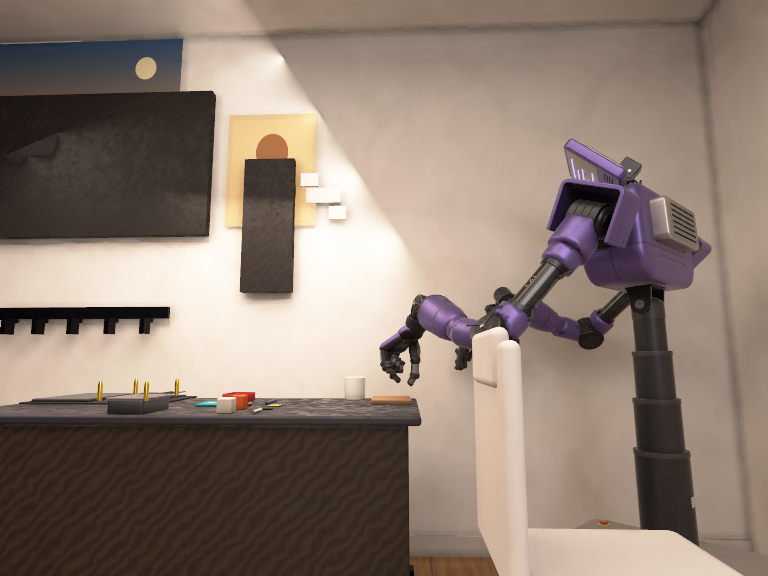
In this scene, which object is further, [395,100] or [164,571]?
[395,100]

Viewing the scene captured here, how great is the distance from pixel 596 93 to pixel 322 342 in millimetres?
1941

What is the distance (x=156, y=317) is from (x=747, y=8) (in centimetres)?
317.0

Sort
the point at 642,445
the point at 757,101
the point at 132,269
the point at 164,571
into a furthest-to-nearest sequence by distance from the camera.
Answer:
the point at 132,269 → the point at 757,101 → the point at 642,445 → the point at 164,571

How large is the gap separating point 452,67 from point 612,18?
0.876 m

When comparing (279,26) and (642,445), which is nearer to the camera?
(642,445)

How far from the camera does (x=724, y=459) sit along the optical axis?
2333mm

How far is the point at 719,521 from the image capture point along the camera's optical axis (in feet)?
7.531

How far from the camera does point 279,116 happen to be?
2664 millimetres

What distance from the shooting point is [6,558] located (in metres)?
1.523

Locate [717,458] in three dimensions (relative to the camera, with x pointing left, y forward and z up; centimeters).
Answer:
(-157.2, 233.5, -80.3)

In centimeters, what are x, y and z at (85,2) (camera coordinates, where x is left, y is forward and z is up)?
(150.8, 250.3, 144.3)

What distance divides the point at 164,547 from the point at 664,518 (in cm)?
157.5

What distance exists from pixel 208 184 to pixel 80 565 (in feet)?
5.762

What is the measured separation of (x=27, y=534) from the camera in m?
1.531

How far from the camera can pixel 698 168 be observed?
2.537 metres

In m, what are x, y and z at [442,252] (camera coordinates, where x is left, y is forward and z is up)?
(-0.299, 2.534, 0.182)

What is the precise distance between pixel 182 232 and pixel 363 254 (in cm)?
93.8

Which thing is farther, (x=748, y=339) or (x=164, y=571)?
(x=748, y=339)

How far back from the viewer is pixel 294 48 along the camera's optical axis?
273.4cm

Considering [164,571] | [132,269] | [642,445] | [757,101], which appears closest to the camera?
[164,571]

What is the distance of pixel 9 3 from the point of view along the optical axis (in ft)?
8.233

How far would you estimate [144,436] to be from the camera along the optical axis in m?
1.558
